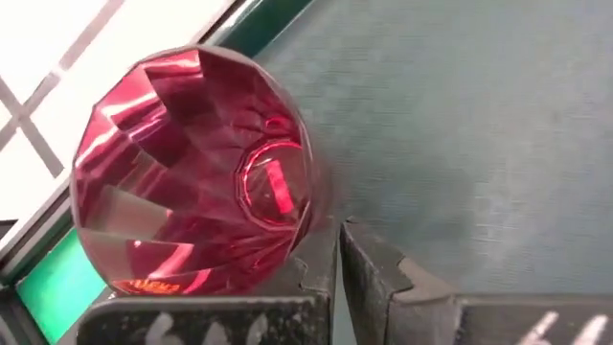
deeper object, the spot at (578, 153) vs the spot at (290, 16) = spot at (290, 16)
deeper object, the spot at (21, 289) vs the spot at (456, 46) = spot at (21, 289)
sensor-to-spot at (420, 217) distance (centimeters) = 19.7
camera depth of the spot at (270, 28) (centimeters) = 21.7
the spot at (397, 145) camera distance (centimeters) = 19.9
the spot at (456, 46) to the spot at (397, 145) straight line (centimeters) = 7.1
